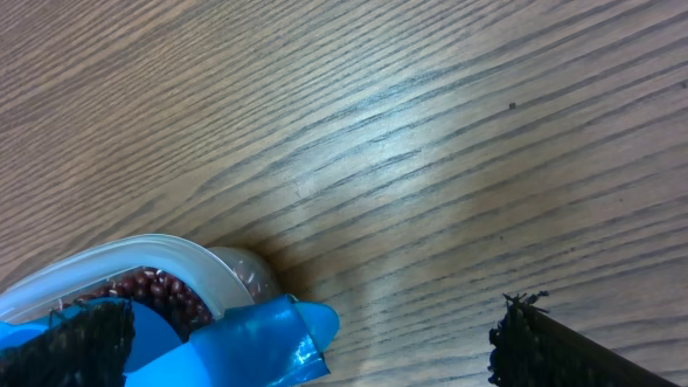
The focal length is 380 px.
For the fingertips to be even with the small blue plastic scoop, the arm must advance 1.0 cm.
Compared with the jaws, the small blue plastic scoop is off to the left.
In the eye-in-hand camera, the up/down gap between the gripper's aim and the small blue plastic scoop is 2.3 cm down.
